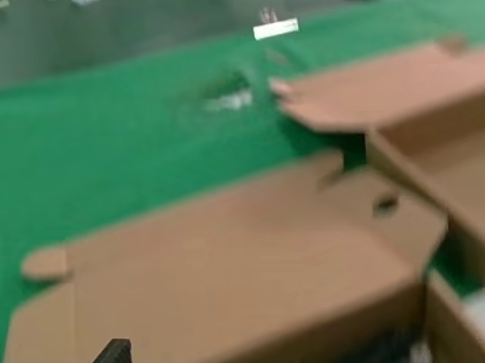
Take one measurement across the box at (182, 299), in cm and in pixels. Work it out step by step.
Real size: about 30.4 cm
Endpoints: (13, 318), (422, 273)
Size in pixels = sqrt((422 - 13)^2 + (318 - 273)^2) = 411 px
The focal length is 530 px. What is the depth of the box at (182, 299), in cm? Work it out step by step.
Depth = focal length * real size / size in pixels = 530 * 30.4 / 411 = 39.2 cm
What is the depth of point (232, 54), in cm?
79.5
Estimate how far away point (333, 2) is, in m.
2.978
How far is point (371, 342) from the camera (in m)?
0.352
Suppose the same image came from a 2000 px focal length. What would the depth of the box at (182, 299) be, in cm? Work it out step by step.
Depth = focal length * real size / size in pixels = 2000 * 30.4 / 411 = 147.9 cm
